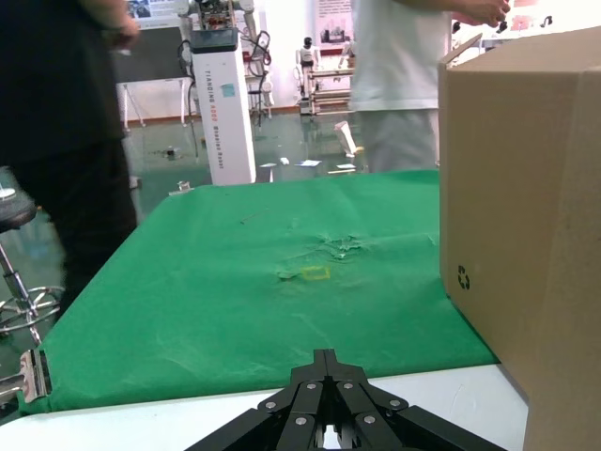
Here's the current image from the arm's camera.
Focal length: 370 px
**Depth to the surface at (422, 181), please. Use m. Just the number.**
0.767

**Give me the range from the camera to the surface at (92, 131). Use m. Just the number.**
0.949

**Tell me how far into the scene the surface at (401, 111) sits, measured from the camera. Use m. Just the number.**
1.041

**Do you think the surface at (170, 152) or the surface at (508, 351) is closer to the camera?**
surface at (508, 351)

